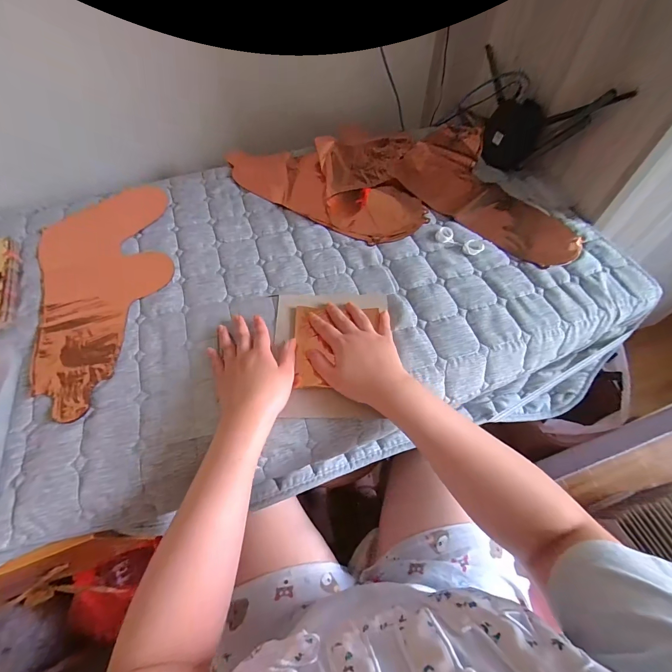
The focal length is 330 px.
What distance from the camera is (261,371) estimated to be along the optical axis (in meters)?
0.401

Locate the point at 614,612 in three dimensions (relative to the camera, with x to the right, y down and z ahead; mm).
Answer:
(208, 207, 248)

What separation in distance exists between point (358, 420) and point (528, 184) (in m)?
0.568

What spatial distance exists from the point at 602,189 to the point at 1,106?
125.6 centimetres

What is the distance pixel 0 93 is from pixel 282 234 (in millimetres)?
780

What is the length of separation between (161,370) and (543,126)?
0.739 m

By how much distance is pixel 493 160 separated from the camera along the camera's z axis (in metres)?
0.664

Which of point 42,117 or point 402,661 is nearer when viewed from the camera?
point 402,661

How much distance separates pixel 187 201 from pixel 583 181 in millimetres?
708

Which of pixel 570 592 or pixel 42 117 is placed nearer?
pixel 570 592

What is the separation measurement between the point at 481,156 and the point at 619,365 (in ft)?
2.600

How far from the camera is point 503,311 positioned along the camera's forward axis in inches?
19.05

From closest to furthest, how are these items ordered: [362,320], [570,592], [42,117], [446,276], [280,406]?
[570,592]
[280,406]
[362,320]
[446,276]
[42,117]

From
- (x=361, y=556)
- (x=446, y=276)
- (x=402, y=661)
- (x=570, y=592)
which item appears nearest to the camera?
(x=402, y=661)

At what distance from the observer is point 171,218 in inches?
23.96

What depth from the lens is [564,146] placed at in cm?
57.1

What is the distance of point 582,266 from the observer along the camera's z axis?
20.18 inches

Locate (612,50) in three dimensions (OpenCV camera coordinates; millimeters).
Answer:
(405, -418, 484)

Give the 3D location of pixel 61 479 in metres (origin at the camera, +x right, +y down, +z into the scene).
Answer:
(-0.310, 0.162, 0.374)

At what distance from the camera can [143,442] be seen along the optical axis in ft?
1.306

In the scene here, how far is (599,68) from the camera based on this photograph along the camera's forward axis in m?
0.508

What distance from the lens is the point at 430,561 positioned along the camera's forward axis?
1.625 feet

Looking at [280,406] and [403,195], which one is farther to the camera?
[403,195]
